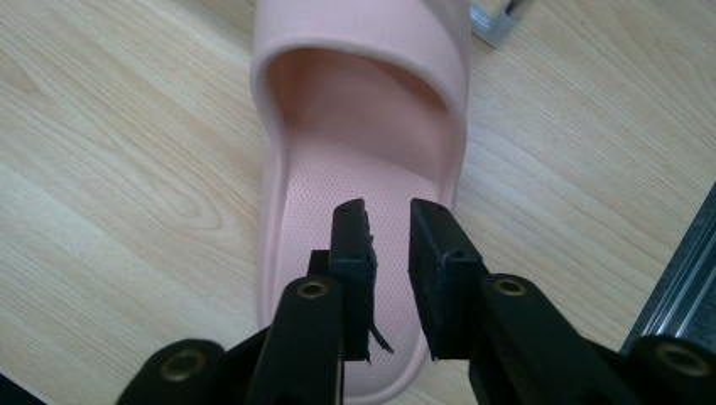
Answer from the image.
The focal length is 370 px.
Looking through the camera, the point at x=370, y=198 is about 17 cm away.
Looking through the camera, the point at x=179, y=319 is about 19 cm away.
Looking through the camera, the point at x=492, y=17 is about 20 cm away.
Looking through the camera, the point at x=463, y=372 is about 19 cm away.
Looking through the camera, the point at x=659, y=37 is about 22 cm away.
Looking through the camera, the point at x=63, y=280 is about 19 cm away.
